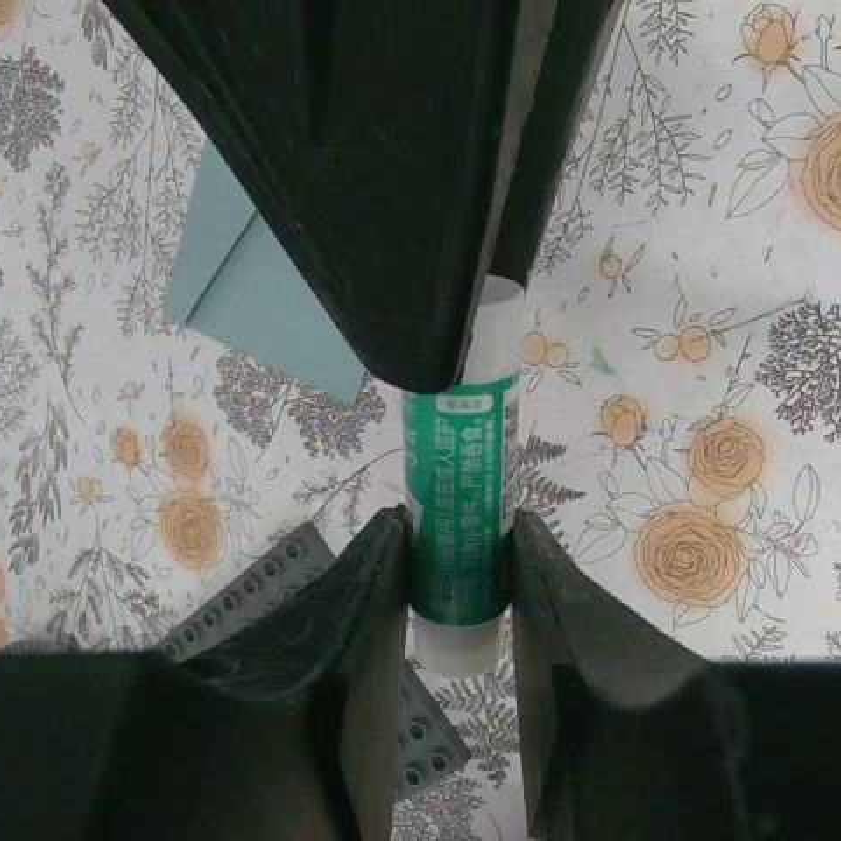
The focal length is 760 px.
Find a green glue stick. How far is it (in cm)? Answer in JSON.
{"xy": [459, 424], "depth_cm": 11.6}
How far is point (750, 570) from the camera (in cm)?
27.8
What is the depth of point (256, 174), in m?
0.091
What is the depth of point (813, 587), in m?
0.271
